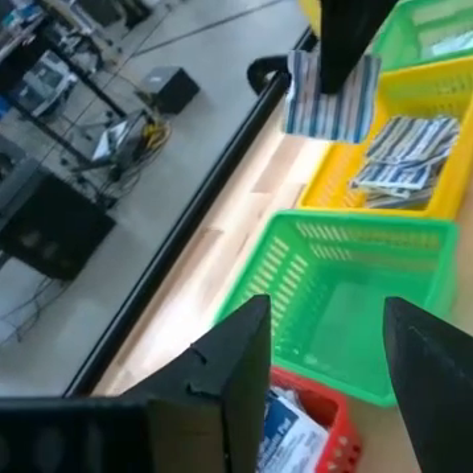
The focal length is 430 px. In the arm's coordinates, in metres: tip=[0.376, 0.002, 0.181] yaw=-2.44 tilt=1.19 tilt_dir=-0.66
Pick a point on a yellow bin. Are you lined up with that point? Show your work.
Yellow bin: at (404, 140)
Where the gripper would land if lowered vertically: below the image
Gap right in the image ≈ 0.029 m
Gap up in the image ≈ 0.250 m
Image right, in the arm's axes = (cos(yaw), sin(yaw)) = (cos(-2.44), sin(-2.44)) = (-0.764, -0.645)
Image up, in the arm's axes = (-sin(yaw), cos(yaw)) = (0.645, -0.764)
Move = gap right × image right + gap up × image up = 0.029 × (-0.764, -0.645) + 0.250 × (0.645, -0.764) = (0.139, -0.210) m
New position = tip + move = (0.376, 0.002) + (0.139, -0.210) = (0.515, -0.208) m
Length of the move = √(0.139² + (-0.210)²) = 0.252 m
Lined up (within 0.02 m)? 0.252 ≥ 0.02, so no
